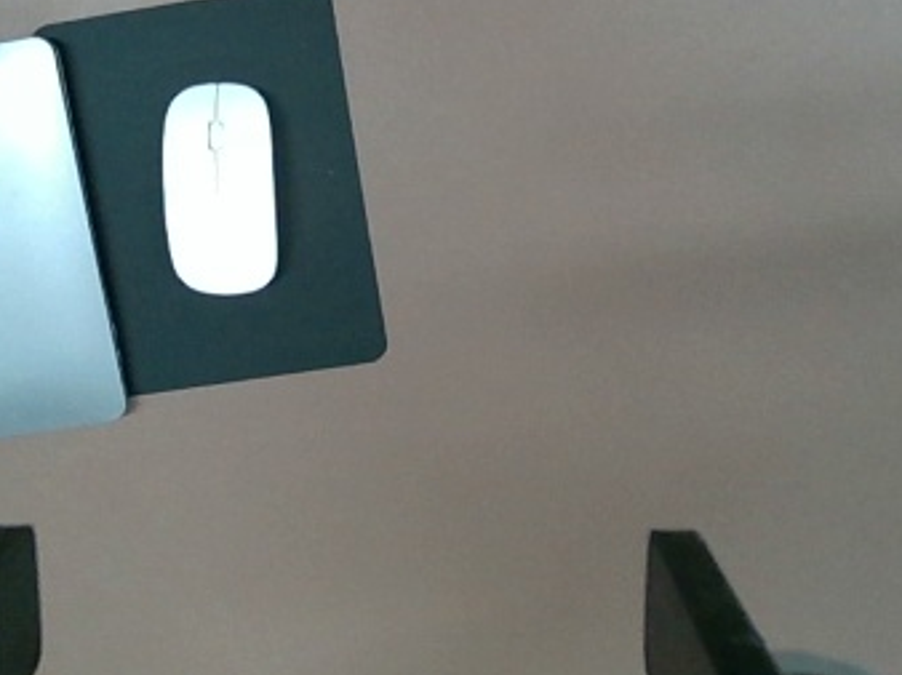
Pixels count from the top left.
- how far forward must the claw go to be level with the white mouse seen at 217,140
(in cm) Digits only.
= 38.2
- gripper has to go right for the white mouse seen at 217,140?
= No.
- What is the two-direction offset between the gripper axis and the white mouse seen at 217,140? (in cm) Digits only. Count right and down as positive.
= -8.9, -5.7
